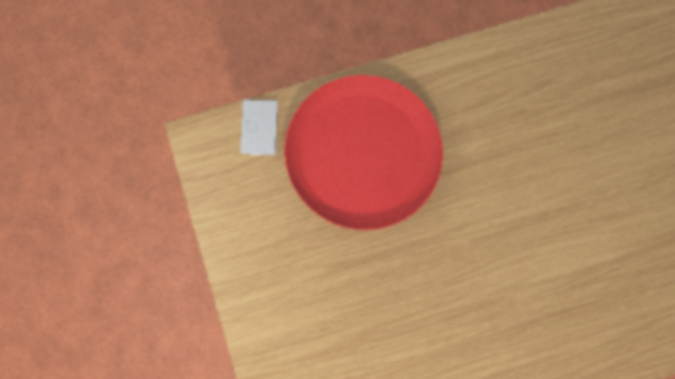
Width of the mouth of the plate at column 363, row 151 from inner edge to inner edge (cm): 26.0
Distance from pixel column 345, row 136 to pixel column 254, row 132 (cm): 15.4
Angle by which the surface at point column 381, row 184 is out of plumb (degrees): 90
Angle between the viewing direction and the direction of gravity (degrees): 11
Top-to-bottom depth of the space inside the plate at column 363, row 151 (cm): 2.1
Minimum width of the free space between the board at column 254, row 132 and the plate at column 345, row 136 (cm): 2.0
